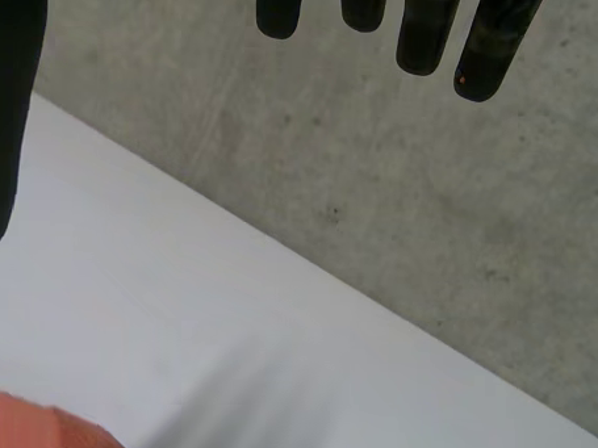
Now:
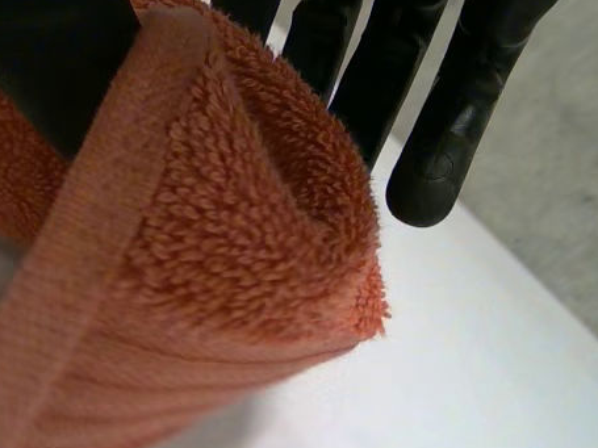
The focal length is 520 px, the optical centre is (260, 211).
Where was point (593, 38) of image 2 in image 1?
[446, 131]
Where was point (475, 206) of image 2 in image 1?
[391, 303]
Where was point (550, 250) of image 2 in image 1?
[471, 327]
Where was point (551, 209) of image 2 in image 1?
[460, 290]
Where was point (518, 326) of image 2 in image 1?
[441, 444]
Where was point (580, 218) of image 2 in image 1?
[488, 293]
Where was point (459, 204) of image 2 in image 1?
[376, 303]
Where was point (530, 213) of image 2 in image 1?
[443, 297]
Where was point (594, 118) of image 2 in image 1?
[471, 200]
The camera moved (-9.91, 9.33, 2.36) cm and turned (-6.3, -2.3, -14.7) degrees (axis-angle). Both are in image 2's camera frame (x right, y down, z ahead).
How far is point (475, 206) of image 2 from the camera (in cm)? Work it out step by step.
Same point in image 1: (391, 303)
Lens distortion: small
Corrected for the turn = (391, 303) rotated by (6.3, 2.3, 14.7) degrees = (391, 279)
Parallax in x = 391 - 475 = -84 px
Pixels from centre = 391 - 260 = 131 px
Depth = (focal length × move right - pixels from centre × move ahead) / parallax = (520 × (-9.91) - 131 × 2.36) / (-84) = (-5153.2 - 309.16) / (-84) = -5462.36 / (-84) = 65.0 cm
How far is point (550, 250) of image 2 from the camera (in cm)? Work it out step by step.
Same point in image 1: (471, 327)
Lens distortion: small
Corrected for the turn = (471, 327) rotated by (6.3, 2.3, 14.7) degrees = (461, 322)
Parallax in x = 461 - 550 = -89 px
Pixels from centre = 461 - 260 = 201 px
Depth = (focal length × move right - pixels from centre × move ahead) / parallax = (520 × (-9.91) - 201 × 2.36) / (-89) = (-5153.2 - 474.36) / (-89) = -5627.56 / (-89) = 63.2 cm
